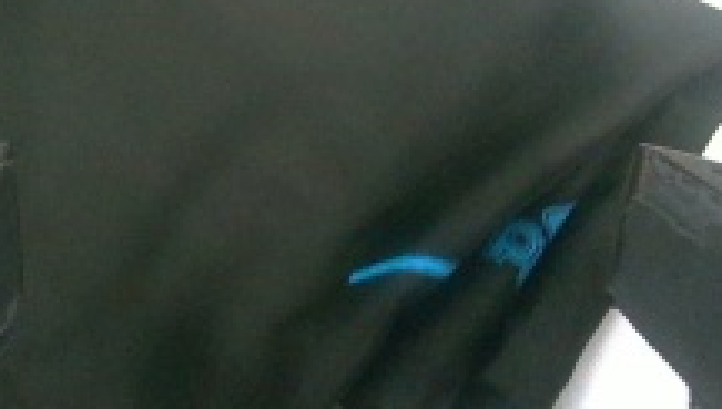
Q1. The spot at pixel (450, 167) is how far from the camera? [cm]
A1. About 16.6 cm.

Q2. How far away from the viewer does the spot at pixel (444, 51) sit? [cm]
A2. About 17.9 cm.

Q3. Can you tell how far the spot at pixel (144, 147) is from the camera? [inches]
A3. About 5.8 in.

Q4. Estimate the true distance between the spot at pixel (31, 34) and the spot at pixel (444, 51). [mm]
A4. About 99 mm.

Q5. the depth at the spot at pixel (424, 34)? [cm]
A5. About 18.1 cm.

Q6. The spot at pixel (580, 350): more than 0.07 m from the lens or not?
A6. Yes.

